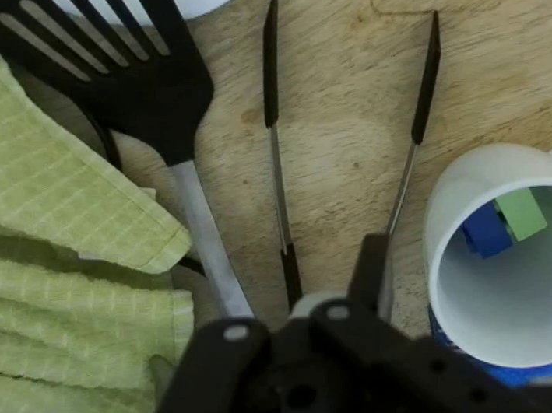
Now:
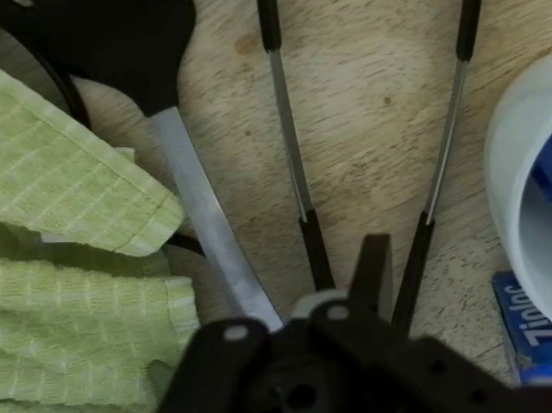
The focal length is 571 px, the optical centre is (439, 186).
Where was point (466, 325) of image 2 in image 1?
hidden
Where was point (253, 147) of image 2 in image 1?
[248, 192]
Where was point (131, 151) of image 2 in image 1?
[153, 191]
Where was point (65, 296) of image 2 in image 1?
[95, 302]
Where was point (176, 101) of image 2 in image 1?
[192, 154]
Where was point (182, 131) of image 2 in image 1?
[195, 178]
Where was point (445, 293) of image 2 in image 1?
[391, 314]
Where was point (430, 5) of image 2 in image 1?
[394, 98]
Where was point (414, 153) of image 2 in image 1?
[374, 205]
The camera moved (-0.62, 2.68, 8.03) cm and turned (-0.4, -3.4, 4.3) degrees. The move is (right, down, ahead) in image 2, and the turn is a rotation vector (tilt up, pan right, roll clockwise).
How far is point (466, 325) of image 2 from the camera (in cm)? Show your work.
Match in image 1: hidden, so can't triangulate
Estimated depth ≈ 30.2 cm
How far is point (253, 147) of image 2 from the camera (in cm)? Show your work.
Match in image 1: (248, 192)
Lens distortion: small
Without the rotation = (248, 192) rotated by (0.4, 3.4, -4.3) degrees = (286, 201)
Disparity in y = 201 − 147 = 54 px
Pixels from centre = 201 − 186 = 15 px
Depth = (focal length × move down − pixels from centre × move ahead) / disparity = (571 × 2.68 − 15 × 8.03) / 54 = (1530.28 − 120.45) / 54 = 1409.83 / 54 = 26.1 cm
